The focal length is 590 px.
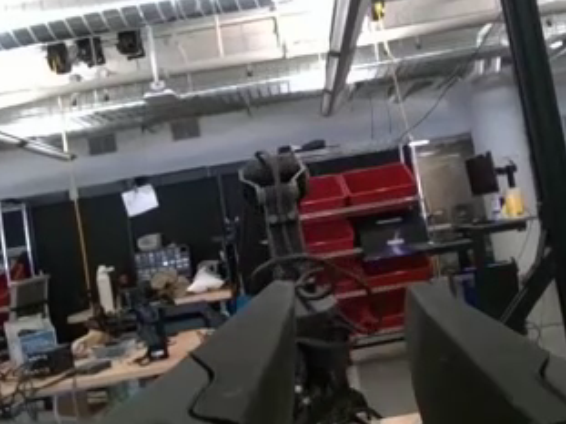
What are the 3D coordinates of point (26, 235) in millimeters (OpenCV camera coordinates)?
(-2015, 186, 4677)

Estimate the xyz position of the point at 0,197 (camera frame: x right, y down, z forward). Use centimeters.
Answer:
(-234.1, -12.1, 494.3)

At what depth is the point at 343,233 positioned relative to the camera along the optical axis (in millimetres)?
4591

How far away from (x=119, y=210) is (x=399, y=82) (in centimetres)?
262.3

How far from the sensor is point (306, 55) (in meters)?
4.68

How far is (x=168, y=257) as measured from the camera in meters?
4.68

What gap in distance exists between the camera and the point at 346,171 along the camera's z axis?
15.595 feet

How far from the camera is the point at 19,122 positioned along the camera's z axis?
16.229 feet

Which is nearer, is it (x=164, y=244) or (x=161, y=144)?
(x=164, y=244)

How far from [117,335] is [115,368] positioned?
306mm

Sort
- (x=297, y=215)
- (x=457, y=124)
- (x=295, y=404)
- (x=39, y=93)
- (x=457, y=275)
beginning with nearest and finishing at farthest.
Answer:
1. (x=295, y=404)
2. (x=297, y=215)
3. (x=457, y=275)
4. (x=39, y=93)
5. (x=457, y=124)

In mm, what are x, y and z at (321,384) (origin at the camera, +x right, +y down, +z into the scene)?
(37, 166, 564)

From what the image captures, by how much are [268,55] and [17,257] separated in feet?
8.22

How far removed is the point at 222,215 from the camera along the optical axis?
15.875 ft

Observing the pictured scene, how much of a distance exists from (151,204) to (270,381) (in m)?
4.88

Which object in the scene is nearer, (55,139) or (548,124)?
(548,124)

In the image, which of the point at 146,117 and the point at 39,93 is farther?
the point at 146,117

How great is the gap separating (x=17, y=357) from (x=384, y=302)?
2656 mm

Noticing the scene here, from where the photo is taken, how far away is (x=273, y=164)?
0.76 m

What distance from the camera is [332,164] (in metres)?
4.90

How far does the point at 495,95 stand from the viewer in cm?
497.9

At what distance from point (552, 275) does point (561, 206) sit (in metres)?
0.09

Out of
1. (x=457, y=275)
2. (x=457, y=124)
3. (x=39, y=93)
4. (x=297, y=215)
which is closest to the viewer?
(x=297, y=215)
